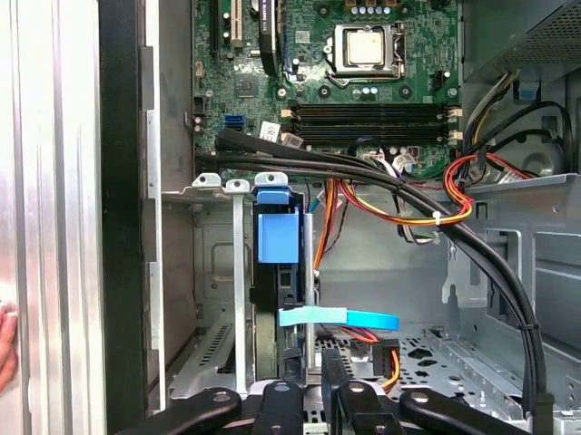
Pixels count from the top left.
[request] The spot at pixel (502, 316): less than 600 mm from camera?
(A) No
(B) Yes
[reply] B
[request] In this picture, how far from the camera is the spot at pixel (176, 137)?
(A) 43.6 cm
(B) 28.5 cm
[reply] B
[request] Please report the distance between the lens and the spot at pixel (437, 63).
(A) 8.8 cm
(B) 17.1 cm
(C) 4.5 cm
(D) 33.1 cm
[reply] D
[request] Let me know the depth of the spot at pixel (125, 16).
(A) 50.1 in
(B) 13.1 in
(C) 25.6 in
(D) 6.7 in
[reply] D
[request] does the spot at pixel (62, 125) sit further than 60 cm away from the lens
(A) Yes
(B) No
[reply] B
